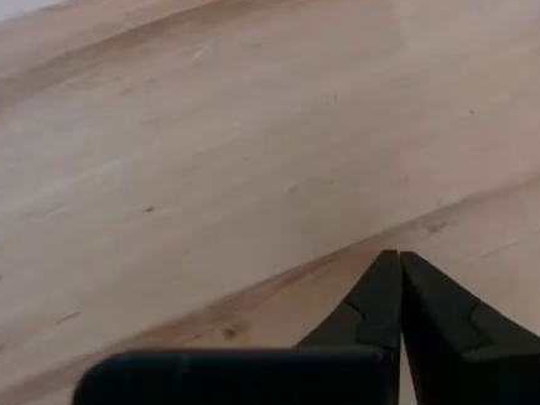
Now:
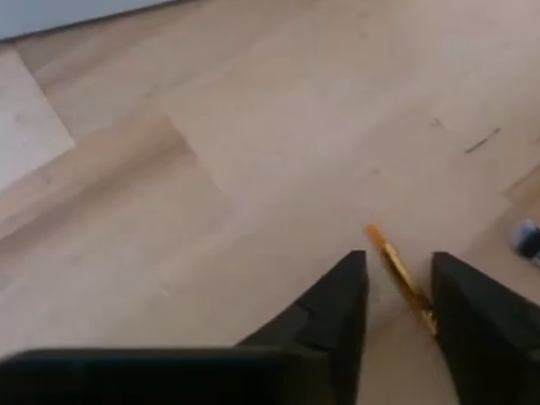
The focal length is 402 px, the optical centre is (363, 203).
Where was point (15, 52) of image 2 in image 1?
out of view
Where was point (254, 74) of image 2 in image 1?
out of view
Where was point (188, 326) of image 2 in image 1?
[327, 107]
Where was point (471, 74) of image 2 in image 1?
out of view
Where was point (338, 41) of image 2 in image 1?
out of view
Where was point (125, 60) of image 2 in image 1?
out of view
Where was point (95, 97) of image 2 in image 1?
out of view
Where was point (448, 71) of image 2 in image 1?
out of view
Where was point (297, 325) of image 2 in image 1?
on the gripper
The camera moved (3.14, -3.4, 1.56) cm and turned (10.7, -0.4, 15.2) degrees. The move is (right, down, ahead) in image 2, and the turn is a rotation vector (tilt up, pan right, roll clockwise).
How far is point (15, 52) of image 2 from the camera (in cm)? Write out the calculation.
Same point in image 1: out of view, so can't triangulate
Depth ≈ 12.1 cm
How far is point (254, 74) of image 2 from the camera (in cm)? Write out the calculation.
Same point in image 1: out of view, so can't triangulate
Depth ≈ 12.3 cm
